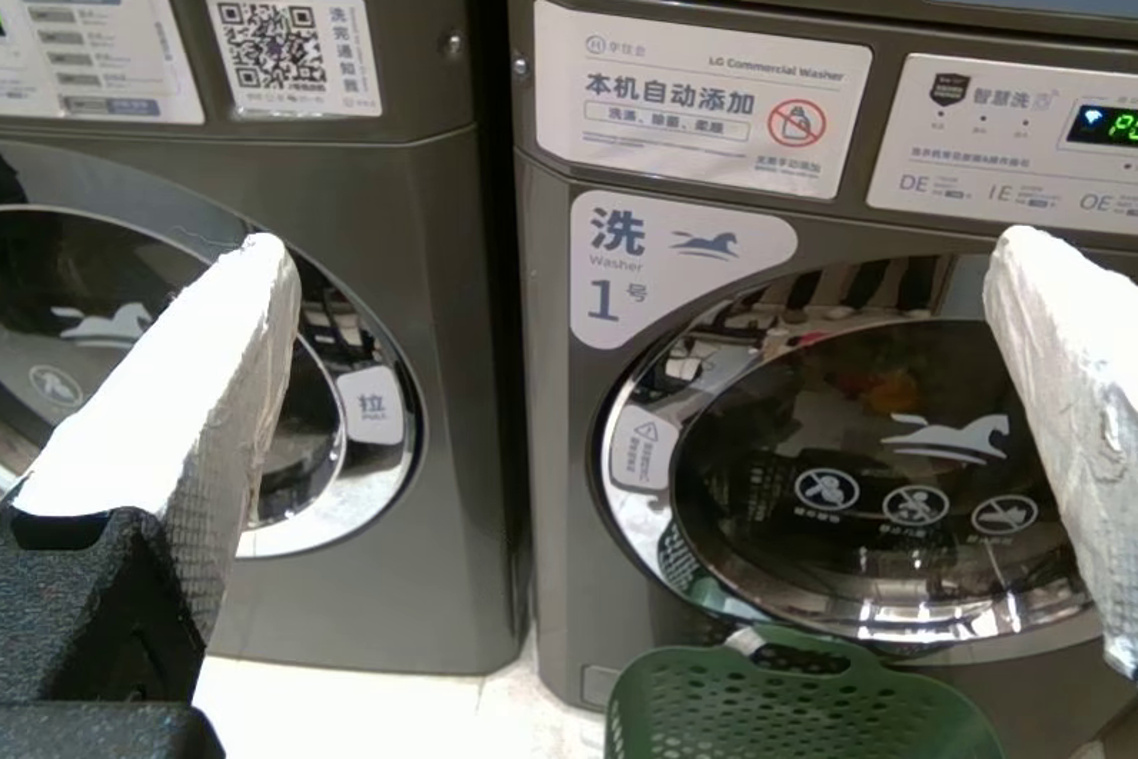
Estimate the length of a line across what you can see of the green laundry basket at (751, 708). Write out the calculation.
Actual size: about 36.7 cm
Opposite edges: (606, 708), (980, 708)
Size in the image = 980 - 606 = 374 px
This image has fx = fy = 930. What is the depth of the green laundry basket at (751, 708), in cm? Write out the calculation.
Distance from the camera = focal length * actual size / size in the image = 930 * 36.7 / 374 = 91.3 cm
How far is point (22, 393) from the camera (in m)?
0.90
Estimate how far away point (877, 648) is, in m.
0.89
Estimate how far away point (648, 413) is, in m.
0.76
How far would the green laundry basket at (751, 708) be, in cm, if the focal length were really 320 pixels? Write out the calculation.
Distance from the camera = focal length * actual size / size in the image = 320 * 36.7 / 374 = 31.4 cm
